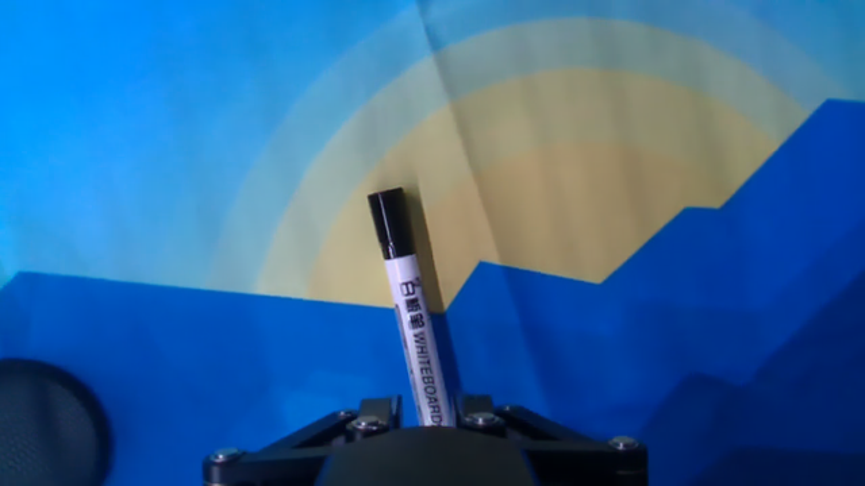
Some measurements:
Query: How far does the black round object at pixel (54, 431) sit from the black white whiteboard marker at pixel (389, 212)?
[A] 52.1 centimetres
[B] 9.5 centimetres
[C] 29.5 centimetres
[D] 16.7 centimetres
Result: D
